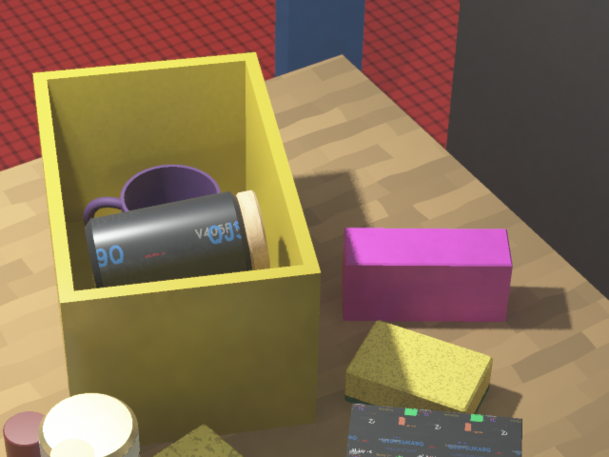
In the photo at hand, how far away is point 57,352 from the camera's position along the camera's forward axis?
1.448 m

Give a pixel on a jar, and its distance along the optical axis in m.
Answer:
[179,240], 1.324 m

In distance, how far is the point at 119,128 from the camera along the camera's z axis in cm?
151.5

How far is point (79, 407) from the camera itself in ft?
4.104

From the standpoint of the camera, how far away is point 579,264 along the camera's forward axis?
6.027 ft

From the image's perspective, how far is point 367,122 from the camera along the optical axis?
5.603 ft

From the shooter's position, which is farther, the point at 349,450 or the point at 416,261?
the point at 416,261

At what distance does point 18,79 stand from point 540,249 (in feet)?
6.194

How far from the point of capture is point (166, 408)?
134.6 cm

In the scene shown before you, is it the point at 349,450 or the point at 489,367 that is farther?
the point at 489,367

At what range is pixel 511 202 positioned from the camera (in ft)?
6.291

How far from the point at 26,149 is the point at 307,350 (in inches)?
72.57

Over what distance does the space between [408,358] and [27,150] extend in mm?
1807

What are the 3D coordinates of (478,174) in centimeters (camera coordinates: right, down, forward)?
(20.5, -6.3, 196.1)

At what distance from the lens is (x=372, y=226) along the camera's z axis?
62.37 inches

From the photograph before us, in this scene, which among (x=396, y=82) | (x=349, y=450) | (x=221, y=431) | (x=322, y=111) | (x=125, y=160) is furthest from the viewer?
(x=396, y=82)

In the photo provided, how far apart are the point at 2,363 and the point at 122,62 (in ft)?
6.303

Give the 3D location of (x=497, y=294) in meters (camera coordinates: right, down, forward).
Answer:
(0.170, 0.058, 1.464)
